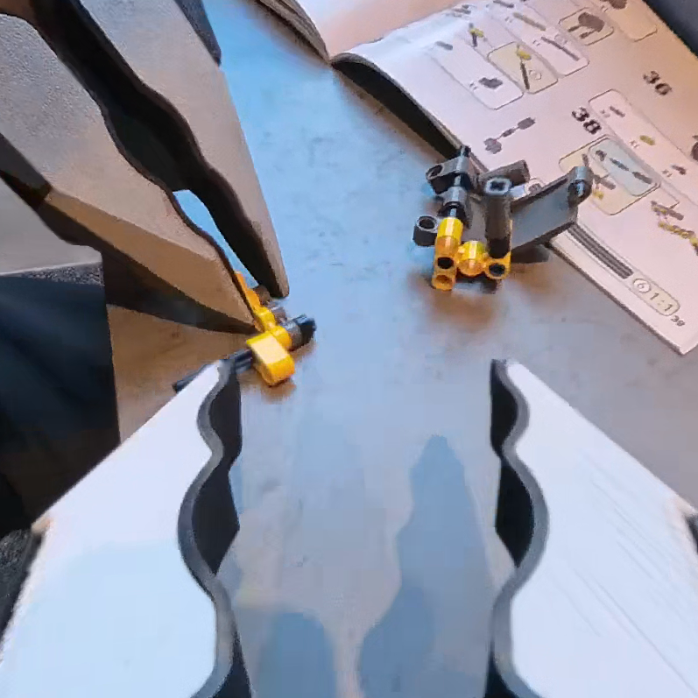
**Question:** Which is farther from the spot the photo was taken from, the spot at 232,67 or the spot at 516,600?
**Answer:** The spot at 232,67.

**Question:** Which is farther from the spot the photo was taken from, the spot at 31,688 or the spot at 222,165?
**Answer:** The spot at 222,165.

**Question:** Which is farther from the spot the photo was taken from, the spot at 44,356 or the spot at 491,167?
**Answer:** The spot at 44,356.

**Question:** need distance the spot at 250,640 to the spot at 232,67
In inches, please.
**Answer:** About 9.0 inches.

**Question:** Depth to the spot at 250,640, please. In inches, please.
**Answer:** About 6.4 inches.

